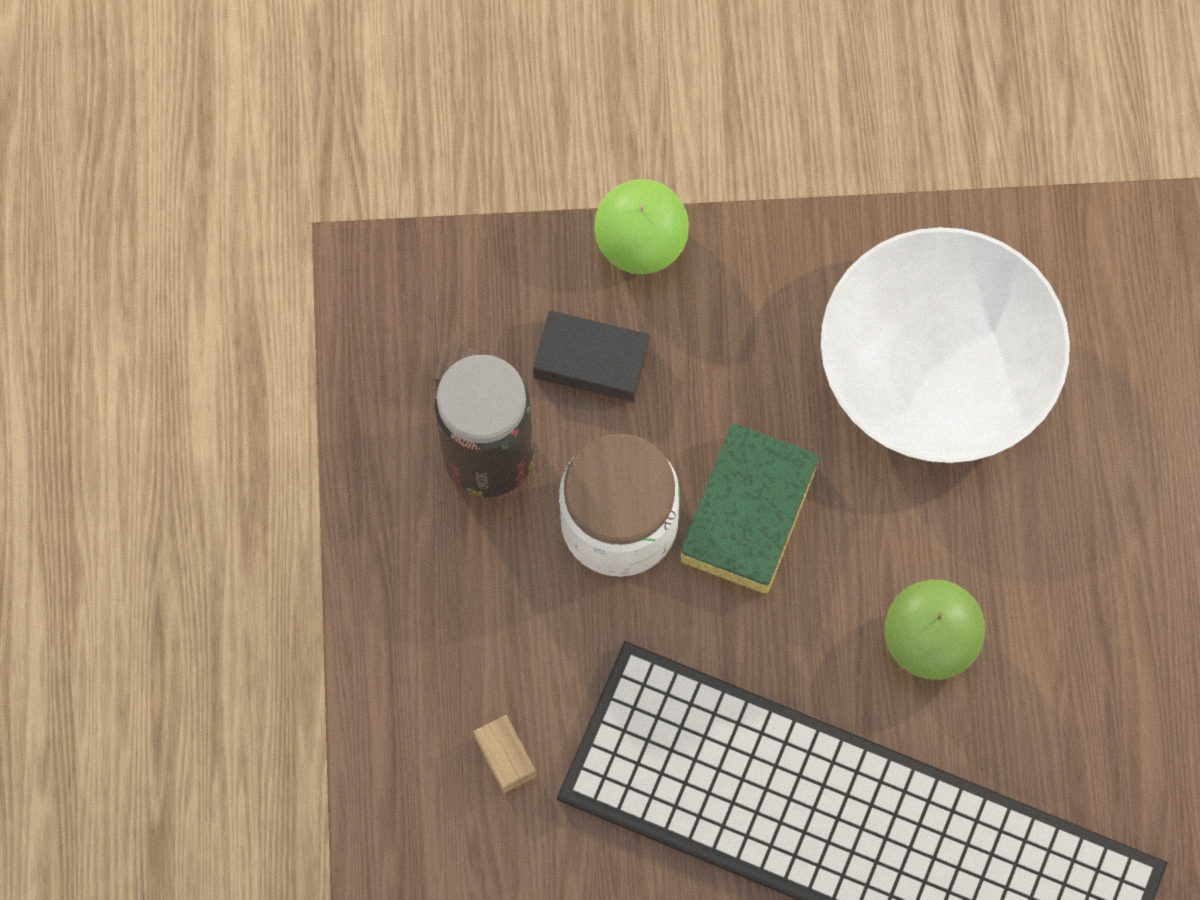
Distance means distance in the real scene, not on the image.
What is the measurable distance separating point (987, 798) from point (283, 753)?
0.963m

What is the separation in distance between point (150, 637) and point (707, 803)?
954mm

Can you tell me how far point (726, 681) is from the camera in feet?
8.217

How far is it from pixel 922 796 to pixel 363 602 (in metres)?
0.445

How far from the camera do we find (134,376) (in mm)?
3336

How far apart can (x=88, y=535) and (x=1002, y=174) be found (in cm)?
99.2

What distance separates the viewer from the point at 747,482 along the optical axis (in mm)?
2520

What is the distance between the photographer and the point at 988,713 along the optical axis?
8.189ft

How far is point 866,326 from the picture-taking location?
8.442ft

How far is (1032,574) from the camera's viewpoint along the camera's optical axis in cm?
252.8

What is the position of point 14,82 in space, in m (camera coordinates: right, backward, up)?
(-0.604, -3.432, 0.379)

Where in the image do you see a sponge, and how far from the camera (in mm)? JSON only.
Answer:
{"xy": [749, 508], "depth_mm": 2513}

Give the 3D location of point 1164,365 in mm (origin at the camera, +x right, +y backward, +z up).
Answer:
(437, -2577, 65)

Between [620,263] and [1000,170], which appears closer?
[620,263]

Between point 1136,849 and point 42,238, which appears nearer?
point 1136,849

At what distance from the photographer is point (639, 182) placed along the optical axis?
256.4 cm

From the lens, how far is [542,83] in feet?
11.246

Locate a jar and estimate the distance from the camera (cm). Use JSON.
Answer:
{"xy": [485, 425], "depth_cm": 241.0}
